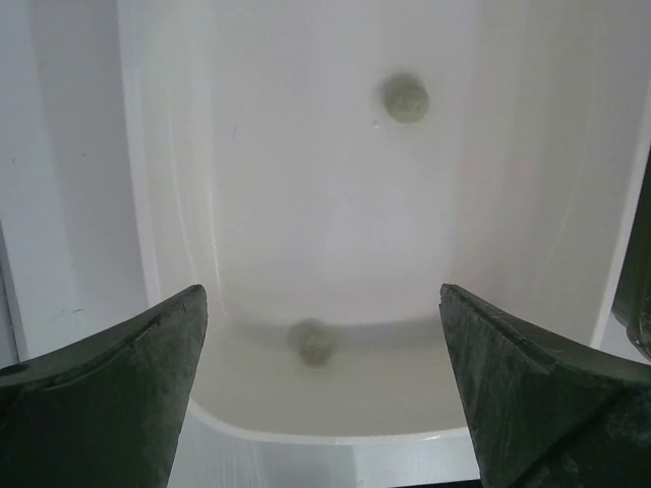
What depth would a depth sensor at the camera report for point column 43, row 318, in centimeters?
around 34.0 cm
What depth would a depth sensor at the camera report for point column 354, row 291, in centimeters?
around 35.9 cm
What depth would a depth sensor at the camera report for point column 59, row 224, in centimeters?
around 32.2 cm
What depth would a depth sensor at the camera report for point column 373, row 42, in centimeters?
around 30.9 cm
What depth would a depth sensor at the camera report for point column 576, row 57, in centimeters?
around 30.5 cm
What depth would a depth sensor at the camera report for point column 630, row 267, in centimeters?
around 33.6 cm
